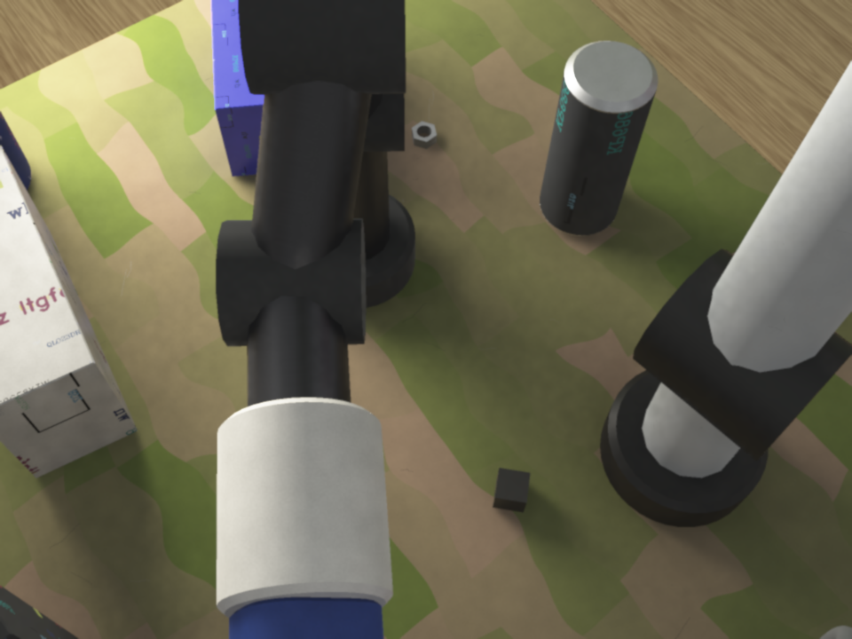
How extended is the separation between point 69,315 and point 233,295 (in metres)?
0.146

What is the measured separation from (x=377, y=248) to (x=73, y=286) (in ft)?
0.647

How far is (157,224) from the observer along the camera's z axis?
2.219 feet

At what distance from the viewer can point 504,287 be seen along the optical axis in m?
0.658

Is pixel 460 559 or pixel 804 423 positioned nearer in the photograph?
pixel 460 559

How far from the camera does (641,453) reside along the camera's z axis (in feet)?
1.861

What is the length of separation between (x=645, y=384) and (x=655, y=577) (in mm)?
109

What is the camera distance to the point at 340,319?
1.452 ft

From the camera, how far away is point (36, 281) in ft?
1.790

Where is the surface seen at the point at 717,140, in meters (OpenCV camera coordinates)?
(0.207, -0.127, 0.717)

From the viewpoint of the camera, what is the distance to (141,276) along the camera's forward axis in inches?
25.88

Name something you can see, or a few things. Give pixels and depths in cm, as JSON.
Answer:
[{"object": "can", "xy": [595, 135], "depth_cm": 58.1}, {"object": "nut", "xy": [421, 130], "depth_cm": 71.2}]

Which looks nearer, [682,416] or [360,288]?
[360,288]

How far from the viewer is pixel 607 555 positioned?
575mm

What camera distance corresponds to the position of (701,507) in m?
0.555

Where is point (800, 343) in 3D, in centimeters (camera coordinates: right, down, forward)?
(15.9, 1.0, 42.8)

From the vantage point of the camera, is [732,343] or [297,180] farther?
[732,343]

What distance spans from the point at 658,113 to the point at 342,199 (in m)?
0.375
